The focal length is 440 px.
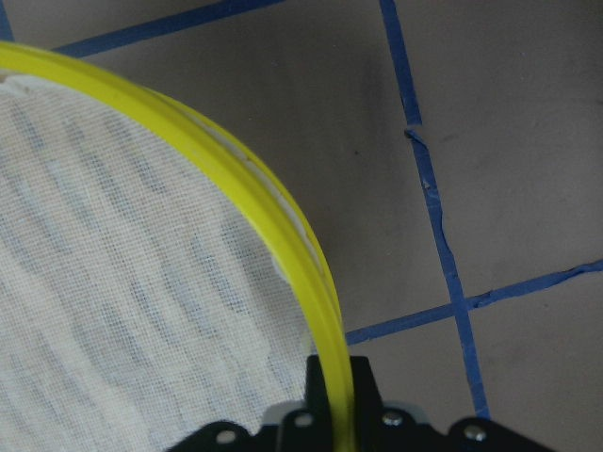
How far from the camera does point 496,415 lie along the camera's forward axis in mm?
331

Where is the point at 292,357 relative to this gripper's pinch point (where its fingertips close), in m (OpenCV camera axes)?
(-0.016, -0.010, 0.000)

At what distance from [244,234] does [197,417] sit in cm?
7.6

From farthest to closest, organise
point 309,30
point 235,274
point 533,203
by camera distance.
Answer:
point 533,203 → point 309,30 → point 235,274

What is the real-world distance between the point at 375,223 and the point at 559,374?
18.4cm

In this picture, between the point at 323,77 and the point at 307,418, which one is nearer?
the point at 307,418

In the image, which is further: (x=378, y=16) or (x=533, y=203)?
(x=533, y=203)

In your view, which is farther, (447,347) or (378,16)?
(447,347)

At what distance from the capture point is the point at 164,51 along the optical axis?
0.918 feet

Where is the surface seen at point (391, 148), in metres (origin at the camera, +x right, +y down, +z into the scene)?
(0.059, -0.053, 0.296)

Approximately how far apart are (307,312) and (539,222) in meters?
0.249

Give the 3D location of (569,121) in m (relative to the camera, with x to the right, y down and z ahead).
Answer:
(0.182, -0.071, 0.299)

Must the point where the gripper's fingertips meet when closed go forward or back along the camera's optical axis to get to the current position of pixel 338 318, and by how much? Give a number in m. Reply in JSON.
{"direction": "back", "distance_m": 0.027}

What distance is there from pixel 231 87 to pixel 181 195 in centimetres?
15.8

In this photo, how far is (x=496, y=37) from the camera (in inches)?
11.33

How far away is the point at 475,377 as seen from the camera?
325mm

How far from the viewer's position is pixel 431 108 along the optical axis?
0.293 metres

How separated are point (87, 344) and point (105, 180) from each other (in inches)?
2.55

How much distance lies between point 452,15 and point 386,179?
114 mm

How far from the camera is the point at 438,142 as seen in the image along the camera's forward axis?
11.69 inches

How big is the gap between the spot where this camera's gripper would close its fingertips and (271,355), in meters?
0.025

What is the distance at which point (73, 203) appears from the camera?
15.2 centimetres

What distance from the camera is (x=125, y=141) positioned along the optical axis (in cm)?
14.5

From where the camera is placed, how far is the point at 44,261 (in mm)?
158

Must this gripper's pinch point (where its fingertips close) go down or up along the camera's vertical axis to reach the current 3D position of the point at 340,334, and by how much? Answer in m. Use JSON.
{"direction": "up", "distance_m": 0.025}

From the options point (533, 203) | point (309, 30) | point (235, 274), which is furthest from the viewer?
point (533, 203)

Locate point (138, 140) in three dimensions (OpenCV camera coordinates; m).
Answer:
(-0.054, -0.028, 0.144)
